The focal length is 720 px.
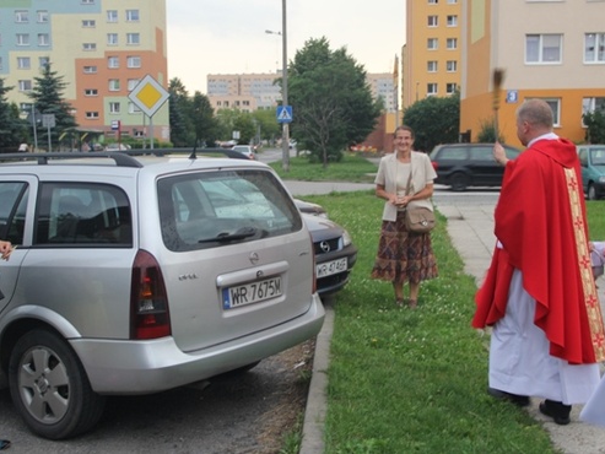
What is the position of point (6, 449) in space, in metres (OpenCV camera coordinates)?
(-1.77, 1.33, 4.32)

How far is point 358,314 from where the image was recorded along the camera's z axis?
7058mm

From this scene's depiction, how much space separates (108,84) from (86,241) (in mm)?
79218

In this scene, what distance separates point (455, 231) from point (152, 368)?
10343mm

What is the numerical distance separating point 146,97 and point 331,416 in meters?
8.63

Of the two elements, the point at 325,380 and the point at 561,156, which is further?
the point at 325,380

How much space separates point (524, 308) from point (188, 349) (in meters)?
1.99

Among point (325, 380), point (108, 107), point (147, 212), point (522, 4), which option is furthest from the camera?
point (108, 107)

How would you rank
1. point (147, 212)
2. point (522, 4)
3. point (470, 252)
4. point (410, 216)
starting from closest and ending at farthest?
point (147, 212) → point (410, 216) → point (470, 252) → point (522, 4)

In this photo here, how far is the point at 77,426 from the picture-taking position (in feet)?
14.1

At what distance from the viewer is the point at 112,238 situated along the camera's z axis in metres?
4.24

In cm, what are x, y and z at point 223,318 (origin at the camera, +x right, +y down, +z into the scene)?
(-47, 54, 429)

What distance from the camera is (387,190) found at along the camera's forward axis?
7.09m

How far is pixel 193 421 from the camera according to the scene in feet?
15.9

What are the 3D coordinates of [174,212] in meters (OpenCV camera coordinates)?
(-0.76, -0.08, 4.29)

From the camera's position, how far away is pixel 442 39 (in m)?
78.0

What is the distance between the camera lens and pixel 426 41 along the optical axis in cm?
7857

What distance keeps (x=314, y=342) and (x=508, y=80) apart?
33764mm

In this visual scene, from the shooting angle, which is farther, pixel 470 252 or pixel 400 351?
pixel 470 252

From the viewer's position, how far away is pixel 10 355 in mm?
4588

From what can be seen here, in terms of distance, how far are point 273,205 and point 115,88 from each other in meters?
78.8

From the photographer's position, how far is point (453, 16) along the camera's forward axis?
3035 inches

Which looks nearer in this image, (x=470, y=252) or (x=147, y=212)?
(x=147, y=212)
